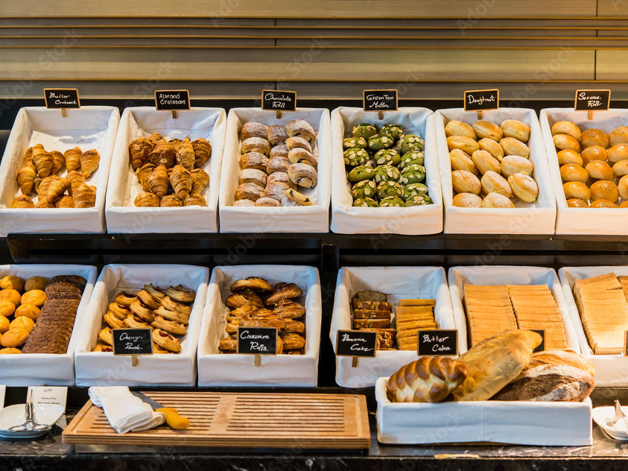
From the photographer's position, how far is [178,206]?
10.0ft

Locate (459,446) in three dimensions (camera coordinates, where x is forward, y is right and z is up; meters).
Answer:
(2.48, 0.63, -0.91)

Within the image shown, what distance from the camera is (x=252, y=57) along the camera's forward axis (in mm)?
3928

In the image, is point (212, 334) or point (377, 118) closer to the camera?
point (212, 334)

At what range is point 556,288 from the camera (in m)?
3.10

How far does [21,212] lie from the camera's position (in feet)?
9.83

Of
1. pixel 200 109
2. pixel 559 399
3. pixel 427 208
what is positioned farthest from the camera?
pixel 200 109

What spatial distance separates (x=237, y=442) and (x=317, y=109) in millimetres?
1939

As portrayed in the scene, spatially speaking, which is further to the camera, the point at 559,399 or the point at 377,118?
the point at 377,118

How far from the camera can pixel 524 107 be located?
3534 millimetres

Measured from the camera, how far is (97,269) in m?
3.30

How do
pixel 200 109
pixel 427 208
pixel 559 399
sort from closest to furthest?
1. pixel 559 399
2. pixel 427 208
3. pixel 200 109

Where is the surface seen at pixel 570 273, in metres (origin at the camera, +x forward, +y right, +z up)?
(3.17, 1.42, -0.21)

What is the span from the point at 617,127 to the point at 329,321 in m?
2.03

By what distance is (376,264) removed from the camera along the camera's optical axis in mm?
3394

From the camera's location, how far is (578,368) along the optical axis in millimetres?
2525

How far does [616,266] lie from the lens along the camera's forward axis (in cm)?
321

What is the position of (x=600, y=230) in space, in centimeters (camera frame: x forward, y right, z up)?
(297, 149, 3)

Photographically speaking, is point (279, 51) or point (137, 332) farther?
point (279, 51)

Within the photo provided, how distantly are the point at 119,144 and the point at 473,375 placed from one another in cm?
224

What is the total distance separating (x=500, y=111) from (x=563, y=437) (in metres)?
1.85

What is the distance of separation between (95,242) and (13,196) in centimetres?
49

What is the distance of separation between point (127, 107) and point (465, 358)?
2.42 metres
